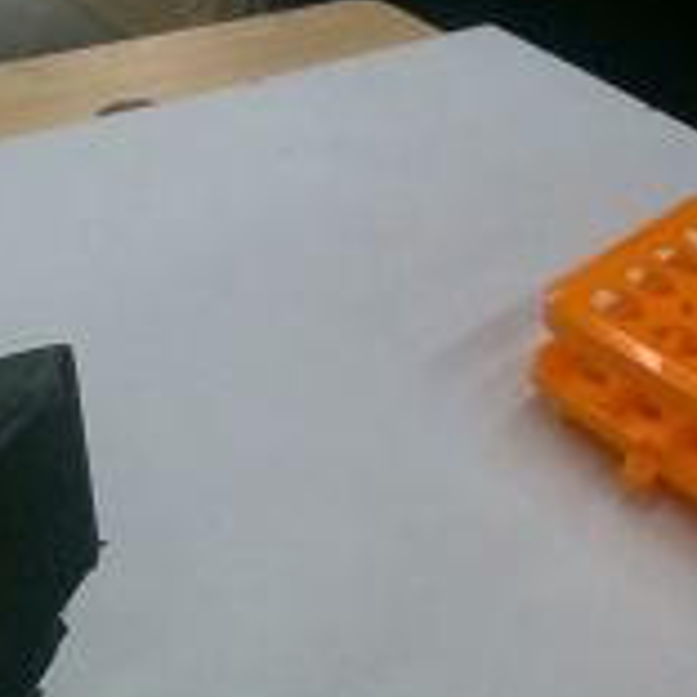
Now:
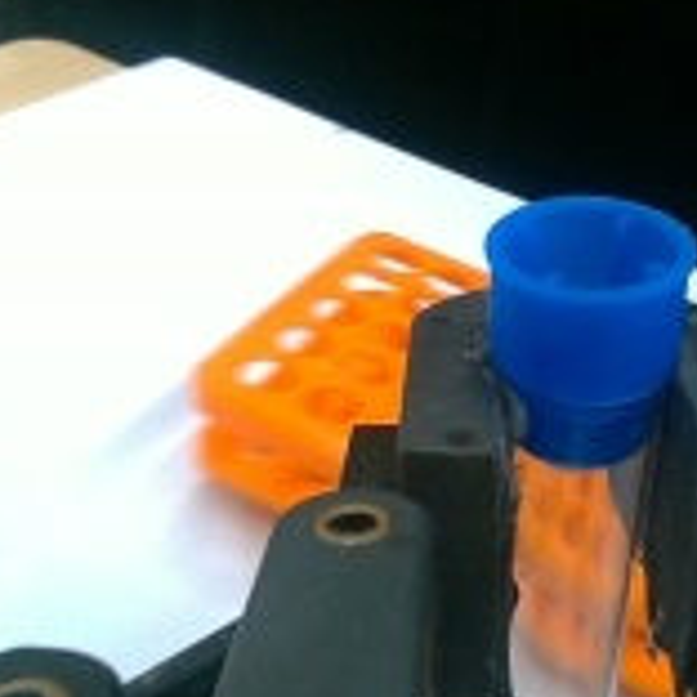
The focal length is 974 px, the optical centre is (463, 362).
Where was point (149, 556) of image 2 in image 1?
[479, 459]
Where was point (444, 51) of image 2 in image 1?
out of view
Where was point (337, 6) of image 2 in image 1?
[614, 6]
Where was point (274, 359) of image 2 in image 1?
[619, 291]
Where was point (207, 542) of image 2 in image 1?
[531, 457]
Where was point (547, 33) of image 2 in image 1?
out of view
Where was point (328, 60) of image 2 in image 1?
[597, 58]
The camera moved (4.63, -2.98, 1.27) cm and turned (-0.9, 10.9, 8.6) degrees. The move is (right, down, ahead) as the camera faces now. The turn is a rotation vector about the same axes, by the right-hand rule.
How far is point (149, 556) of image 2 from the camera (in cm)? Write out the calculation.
In image 1: (479, 459)
Lens distortion: small
Corrected for the turn = (479, 459) rotated by (0.9, -10.9, -8.6) degrees = (306, 455)
Parallax in x = 306 − 149 = 157 px
Pixels from centre = 306 − 463 = -157 px
Depth = (focal length × move right − pixels from centre × move ahead) ÷ parallax = (974 × 4.63 − (-157) × 1.27) ÷ 157 = (4509.62 − (-199.39)) ÷ 157 = 4709.01 ÷ 157 = 30.0 cm
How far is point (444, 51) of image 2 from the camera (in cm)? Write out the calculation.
In image 1: out of view, so can't triangulate
Depth ≈ 118.2 cm
